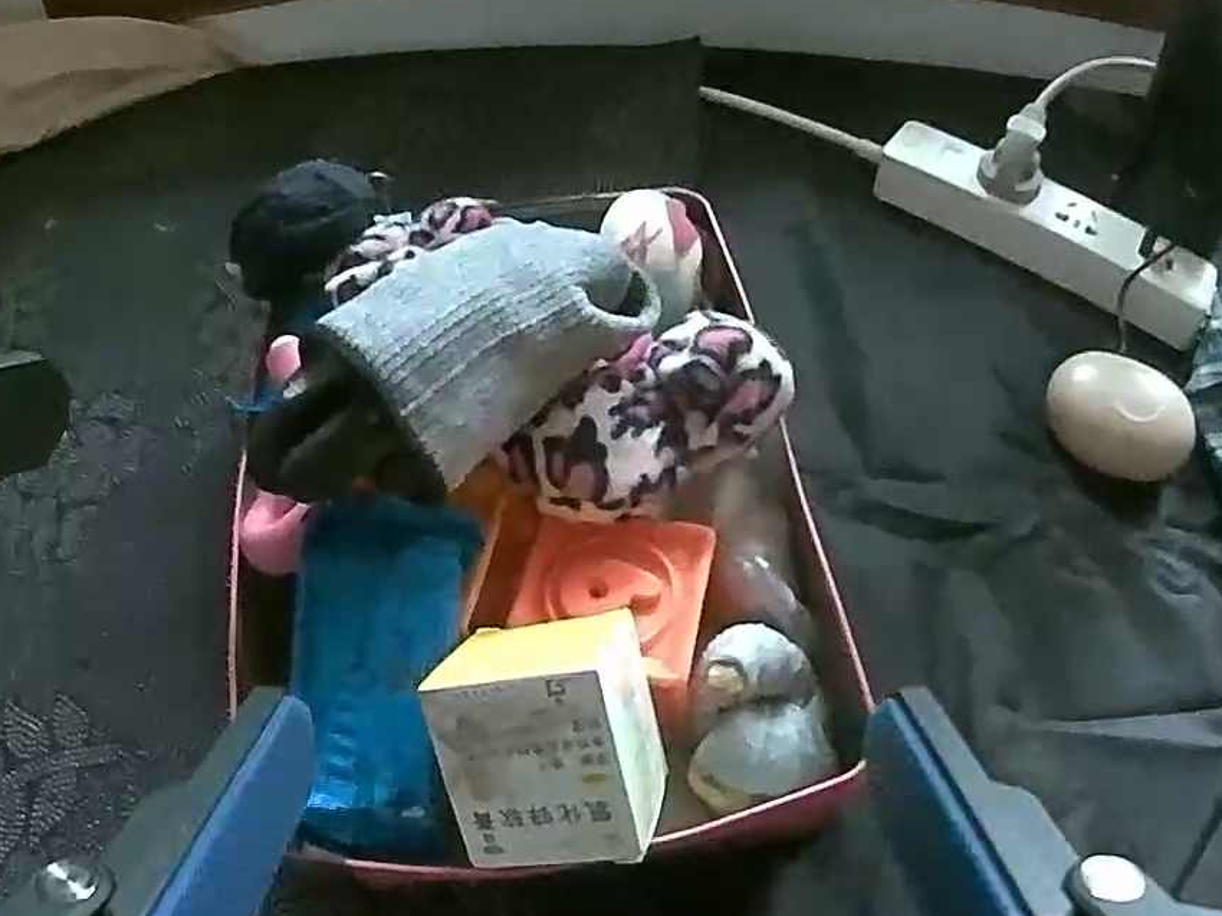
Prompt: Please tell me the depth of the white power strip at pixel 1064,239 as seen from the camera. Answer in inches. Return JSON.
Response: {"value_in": 15}

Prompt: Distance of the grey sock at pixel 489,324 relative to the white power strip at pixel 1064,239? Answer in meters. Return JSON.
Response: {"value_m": 0.30}

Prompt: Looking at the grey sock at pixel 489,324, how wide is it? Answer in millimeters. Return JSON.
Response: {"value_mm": 50}

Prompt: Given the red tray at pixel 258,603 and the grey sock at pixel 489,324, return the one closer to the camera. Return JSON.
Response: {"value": "grey sock"}

